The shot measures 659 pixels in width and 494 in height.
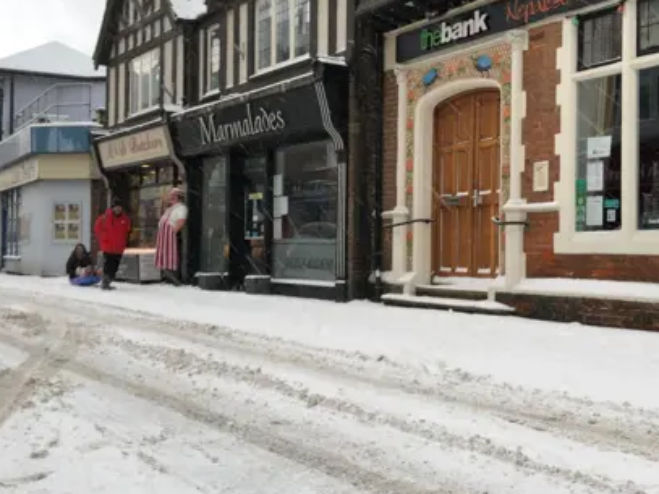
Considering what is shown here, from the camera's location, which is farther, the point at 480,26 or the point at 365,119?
the point at 365,119

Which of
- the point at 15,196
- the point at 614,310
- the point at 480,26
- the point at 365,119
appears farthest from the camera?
the point at 15,196

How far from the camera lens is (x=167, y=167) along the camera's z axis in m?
17.5

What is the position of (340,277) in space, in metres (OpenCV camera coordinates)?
(0.18, 0.47, 11.61)

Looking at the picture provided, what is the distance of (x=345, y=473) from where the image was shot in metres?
3.39

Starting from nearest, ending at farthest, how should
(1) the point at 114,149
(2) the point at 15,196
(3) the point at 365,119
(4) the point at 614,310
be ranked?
(4) the point at 614,310 < (3) the point at 365,119 < (1) the point at 114,149 < (2) the point at 15,196

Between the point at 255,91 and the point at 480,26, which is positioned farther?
the point at 255,91

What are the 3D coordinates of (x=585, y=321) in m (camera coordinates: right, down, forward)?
(2.82, 0.82, 8.17)

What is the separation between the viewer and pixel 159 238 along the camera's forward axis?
16.5 meters

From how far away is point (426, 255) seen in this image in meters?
10.8

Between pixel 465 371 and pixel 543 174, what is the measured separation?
13.4 ft

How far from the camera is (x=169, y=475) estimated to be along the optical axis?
3335mm

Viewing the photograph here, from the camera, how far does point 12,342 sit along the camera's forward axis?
741 cm

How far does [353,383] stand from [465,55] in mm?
6125

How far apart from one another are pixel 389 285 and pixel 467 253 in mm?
1387

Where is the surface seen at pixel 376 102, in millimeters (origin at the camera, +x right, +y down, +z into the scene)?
(727, -2218, 11543)

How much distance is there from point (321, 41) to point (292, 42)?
1.00 metres

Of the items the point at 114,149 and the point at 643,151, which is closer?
the point at 643,151

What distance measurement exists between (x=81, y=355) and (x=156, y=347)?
652 mm

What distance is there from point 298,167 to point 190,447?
9.76 m

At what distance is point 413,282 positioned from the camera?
10601mm

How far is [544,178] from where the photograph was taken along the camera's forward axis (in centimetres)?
890

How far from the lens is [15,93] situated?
27500 mm
